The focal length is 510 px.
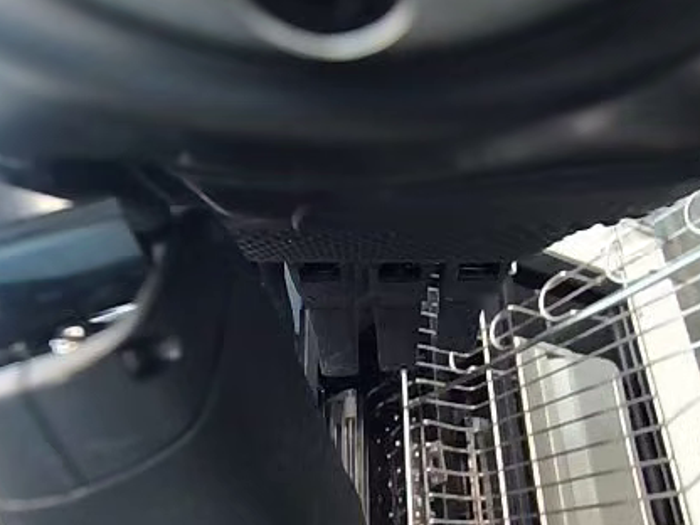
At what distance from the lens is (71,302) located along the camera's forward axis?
0.058 meters

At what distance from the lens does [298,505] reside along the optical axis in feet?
0.221

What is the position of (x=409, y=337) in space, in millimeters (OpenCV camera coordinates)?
(18, 23, 152)

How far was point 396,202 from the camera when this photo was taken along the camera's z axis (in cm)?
6.9

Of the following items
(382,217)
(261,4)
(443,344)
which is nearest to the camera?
(261,4)

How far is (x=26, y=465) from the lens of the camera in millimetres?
53

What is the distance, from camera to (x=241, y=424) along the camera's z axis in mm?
60

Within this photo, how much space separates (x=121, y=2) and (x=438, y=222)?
0.157 ft

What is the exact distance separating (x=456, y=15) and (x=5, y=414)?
5.8 centimetres

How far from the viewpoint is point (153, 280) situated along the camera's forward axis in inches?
2.17

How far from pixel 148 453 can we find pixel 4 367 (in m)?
0.018

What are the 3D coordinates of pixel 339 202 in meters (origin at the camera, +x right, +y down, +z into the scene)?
(-0.001, -0.008, 0.069)

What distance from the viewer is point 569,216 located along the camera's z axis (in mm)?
73

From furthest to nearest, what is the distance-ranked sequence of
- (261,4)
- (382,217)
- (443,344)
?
(443,344) → (382,217) → (261,4)

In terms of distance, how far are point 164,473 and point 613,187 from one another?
0.064m

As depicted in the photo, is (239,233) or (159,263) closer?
(159,263)

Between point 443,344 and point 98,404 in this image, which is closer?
point 98,404

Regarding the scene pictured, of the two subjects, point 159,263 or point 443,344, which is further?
point 443,344

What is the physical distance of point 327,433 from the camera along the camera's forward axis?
3.14 inches

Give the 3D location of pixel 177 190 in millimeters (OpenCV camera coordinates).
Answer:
(-21, -8, 63)

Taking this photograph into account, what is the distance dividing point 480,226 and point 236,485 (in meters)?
0.050

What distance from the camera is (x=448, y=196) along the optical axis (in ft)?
0.216
